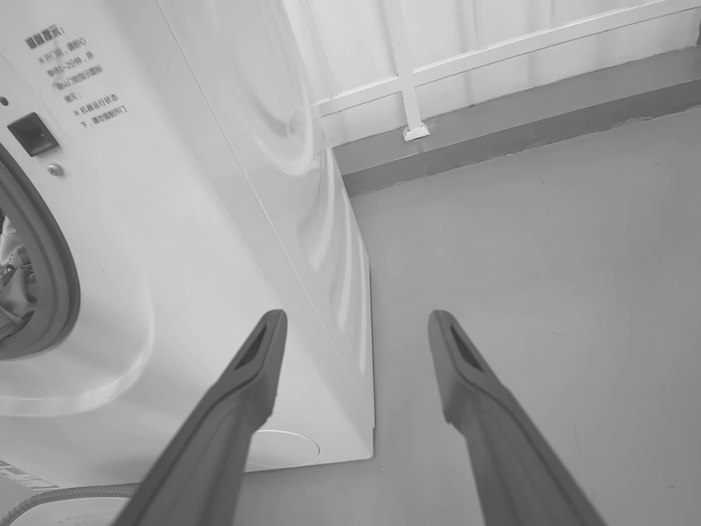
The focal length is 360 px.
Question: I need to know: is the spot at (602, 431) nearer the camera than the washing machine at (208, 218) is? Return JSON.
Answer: {"result": false}

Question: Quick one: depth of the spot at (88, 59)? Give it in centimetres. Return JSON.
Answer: {"result_cm": 17.1}

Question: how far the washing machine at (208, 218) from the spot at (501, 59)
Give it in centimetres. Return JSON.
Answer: {"result_cm": 97.5}

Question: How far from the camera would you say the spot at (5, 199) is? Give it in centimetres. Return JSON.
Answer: {"result_cm": 23.8}

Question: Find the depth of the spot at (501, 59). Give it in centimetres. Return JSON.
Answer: {"result_cm": 91.4}

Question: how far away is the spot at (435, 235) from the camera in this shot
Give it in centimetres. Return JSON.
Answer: {"result_cm": 77.8}

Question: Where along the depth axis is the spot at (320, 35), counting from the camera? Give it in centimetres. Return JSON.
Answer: {"result_cm": 89.3}

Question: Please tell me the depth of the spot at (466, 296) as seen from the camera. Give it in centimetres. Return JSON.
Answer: {"result_cm": 62.4}

